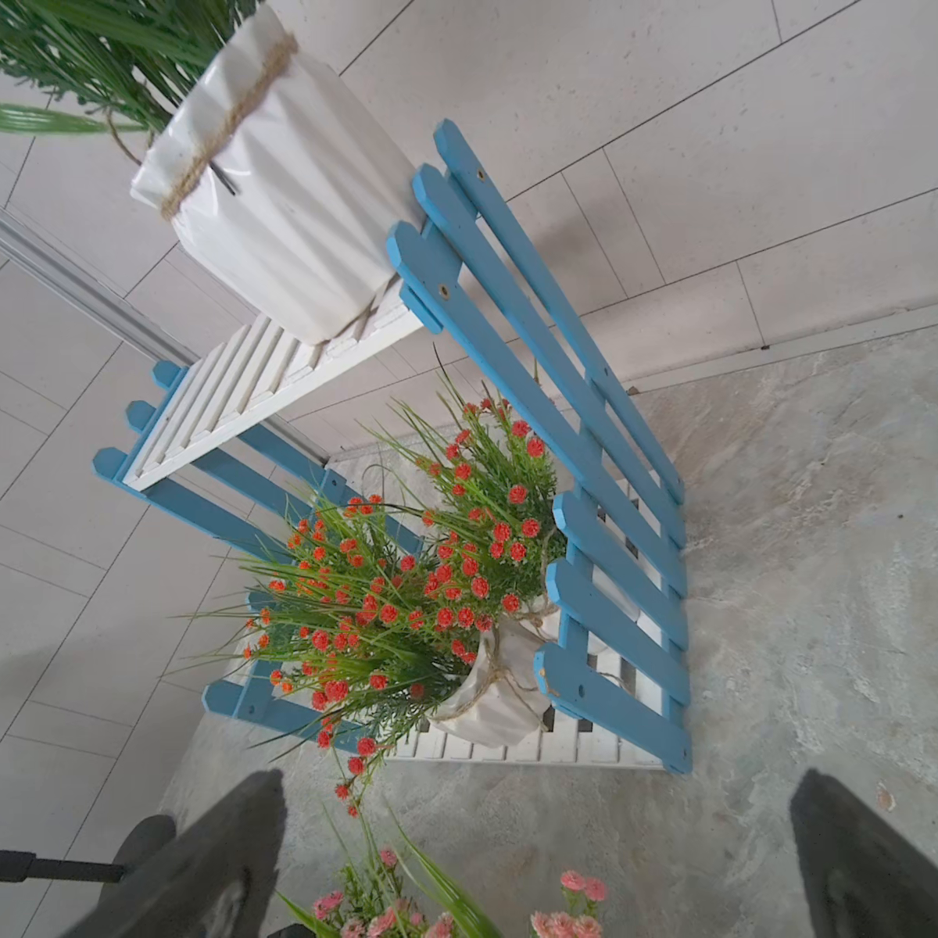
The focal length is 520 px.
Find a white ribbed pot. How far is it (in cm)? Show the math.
Pixel: (287, 229)
Edge pixels: (205, 266), (363, 106)
Apparent size = sqrt((363 - 205)**2 + (266 - 106)**2) = 225 px
Actual size ~ 8.6 cm
Depth = focal length * actual size / apparent size = 520 * 8.6 / 225 = 19.9 cm
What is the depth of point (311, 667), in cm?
32.2
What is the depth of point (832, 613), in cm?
32.8
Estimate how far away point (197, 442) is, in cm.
30.9
